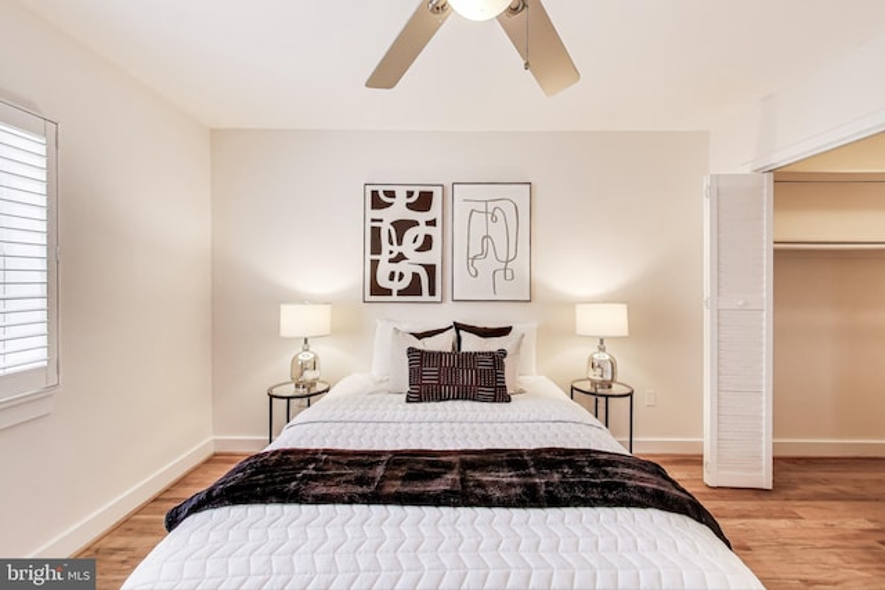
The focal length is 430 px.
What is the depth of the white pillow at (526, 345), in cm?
307.8
